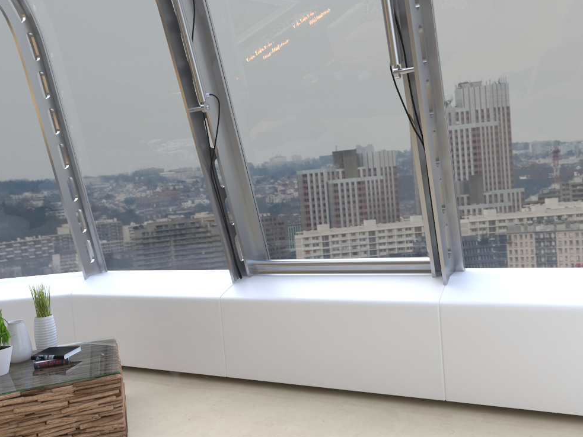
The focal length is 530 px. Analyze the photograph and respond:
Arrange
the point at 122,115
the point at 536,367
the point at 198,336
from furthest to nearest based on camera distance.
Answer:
the point at 122,115, the point at 198,336, the point at 536,367

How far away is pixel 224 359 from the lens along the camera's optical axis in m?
3.76

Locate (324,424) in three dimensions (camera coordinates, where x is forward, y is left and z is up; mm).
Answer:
(2990, -186, -1178)

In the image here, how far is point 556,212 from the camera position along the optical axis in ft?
10.1

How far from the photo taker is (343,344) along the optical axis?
3322mm

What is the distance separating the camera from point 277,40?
343 cm

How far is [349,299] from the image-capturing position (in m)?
3.30

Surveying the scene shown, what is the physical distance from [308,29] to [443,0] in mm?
832

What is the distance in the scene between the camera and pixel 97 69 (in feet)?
13.6

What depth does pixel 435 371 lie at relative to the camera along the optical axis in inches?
121

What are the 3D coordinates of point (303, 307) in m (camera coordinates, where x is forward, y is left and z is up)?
(3.43, -0.08, -0.58)

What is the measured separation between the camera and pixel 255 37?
3.48m

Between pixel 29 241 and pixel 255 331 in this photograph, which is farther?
pixel 29 241

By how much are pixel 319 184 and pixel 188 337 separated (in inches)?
58.8

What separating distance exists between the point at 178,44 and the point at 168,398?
239 centimetres

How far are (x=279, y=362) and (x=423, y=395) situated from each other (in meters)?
0.98

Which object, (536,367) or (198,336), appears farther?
(198,336)

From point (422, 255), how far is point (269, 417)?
1.44 m

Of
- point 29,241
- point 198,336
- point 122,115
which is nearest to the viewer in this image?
point 198,336

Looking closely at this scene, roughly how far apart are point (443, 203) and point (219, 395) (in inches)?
77.1

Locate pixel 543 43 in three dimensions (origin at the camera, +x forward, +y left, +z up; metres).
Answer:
(2.80, -1.34, 0.93)

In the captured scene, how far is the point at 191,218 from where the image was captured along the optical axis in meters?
4.28
